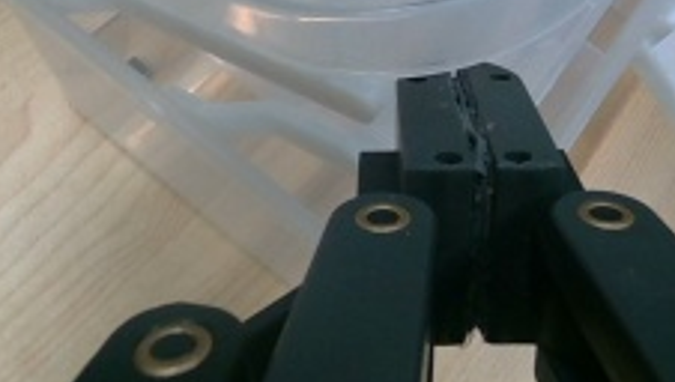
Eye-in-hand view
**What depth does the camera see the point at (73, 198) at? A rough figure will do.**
approx. 0.26 meters

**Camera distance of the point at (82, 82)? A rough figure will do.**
approx. 0.25 meters

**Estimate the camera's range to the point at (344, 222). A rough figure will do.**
approx. 0.08 meters

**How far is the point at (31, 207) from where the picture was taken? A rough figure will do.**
approx. 0.26 meters

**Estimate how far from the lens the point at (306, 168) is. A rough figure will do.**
approx. 0.27 meters

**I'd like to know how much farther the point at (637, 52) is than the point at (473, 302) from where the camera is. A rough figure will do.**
approx. 0.11 meters

